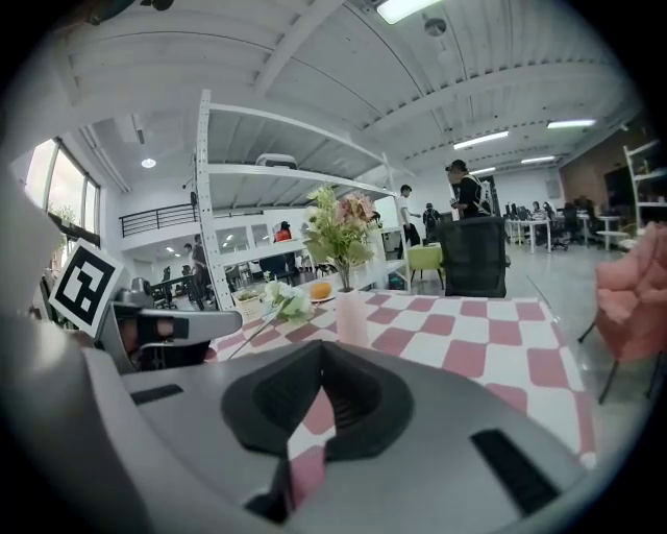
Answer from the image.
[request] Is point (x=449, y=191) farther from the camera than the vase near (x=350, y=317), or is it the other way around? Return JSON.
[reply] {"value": "point (x=449, y=191)"}
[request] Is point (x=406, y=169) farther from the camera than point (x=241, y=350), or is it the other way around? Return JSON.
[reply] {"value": "point (x=406, y=169)"}
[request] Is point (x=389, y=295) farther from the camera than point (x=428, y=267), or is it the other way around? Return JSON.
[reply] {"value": "point (x=428, y=267)"}
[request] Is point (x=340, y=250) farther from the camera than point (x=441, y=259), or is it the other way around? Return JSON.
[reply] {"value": "point (x=441, y=259)"}
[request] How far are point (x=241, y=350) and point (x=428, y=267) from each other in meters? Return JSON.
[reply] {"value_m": 2.52}
